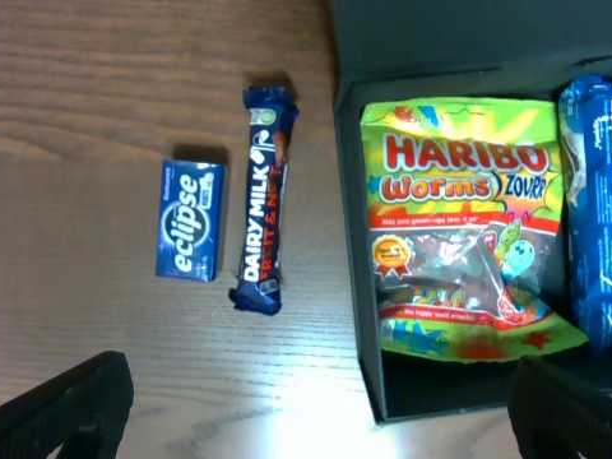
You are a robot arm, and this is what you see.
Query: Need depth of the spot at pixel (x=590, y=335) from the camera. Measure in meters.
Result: 0.262 meters or so.
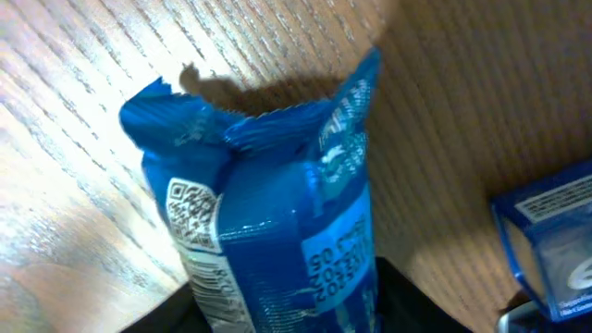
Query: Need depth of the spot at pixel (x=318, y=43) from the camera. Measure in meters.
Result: 0.074 meters or so.
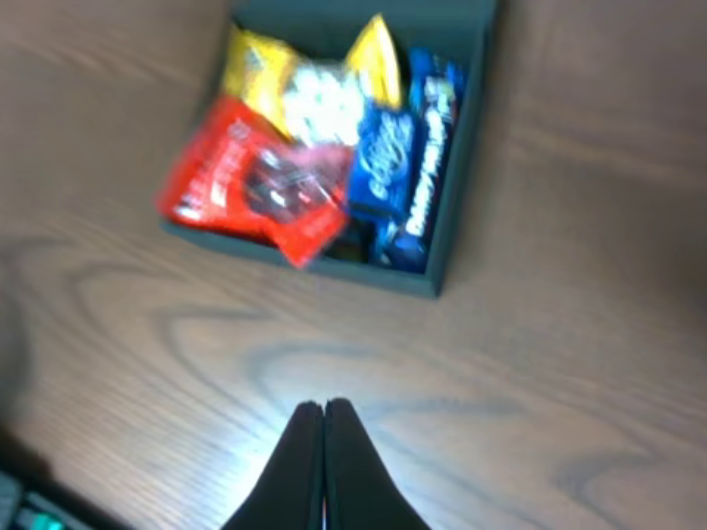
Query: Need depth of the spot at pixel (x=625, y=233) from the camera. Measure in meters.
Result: 0.349 meters or so.
